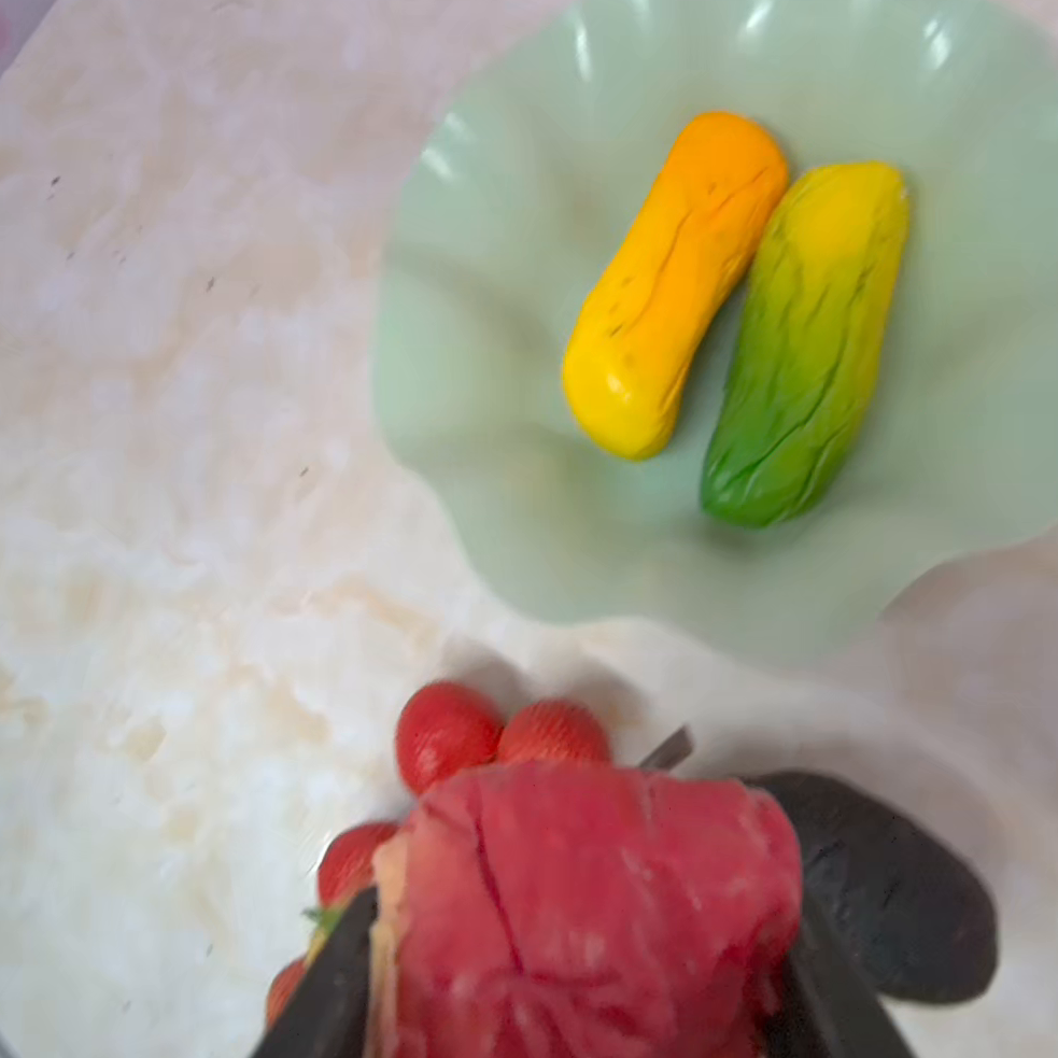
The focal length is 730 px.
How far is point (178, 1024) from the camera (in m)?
0.27
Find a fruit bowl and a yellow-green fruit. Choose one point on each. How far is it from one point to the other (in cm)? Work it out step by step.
Fruit bowl: at (828, 40), depth ≈ 24.6 cm
Yellow-green fruit: at (800, 385), depth ≈ 22.1 cm
Difference across the image ≈ 11.5 cm
Depth difference = 24.6 - 22.1 = 2.5 cm
Distance = √(difference across the image² + depth difference²) = √(11.5² + 2.5²) = 11.8 cm
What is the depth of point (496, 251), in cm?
27.4
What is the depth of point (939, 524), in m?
0.19
